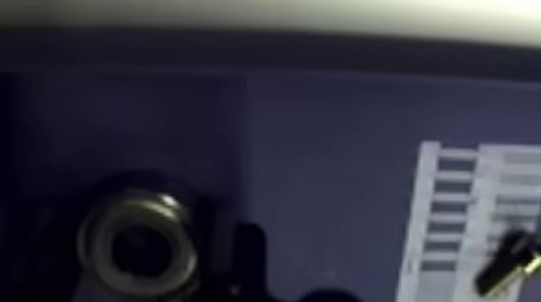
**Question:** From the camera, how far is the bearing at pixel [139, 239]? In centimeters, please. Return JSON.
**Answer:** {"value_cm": 17.8}

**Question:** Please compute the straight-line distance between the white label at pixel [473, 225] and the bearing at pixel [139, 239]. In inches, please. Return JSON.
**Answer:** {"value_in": 3.4}

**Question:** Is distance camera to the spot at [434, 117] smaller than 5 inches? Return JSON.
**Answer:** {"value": false}

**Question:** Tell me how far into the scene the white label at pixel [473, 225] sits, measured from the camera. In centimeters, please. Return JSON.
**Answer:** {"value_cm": 18.2}

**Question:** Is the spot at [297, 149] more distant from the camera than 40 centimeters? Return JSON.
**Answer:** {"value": false}

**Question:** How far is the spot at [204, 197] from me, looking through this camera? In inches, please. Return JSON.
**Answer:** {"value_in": 7.0}

